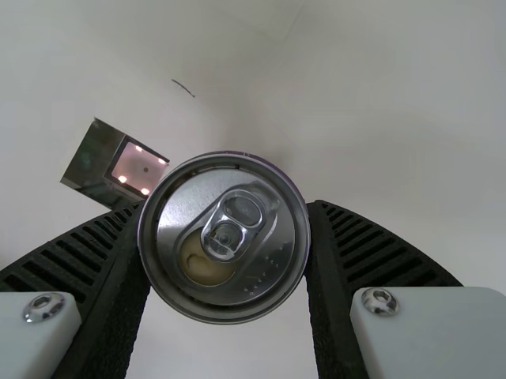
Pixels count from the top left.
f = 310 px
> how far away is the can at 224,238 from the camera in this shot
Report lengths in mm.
94mm
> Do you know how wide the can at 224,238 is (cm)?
5.2cm
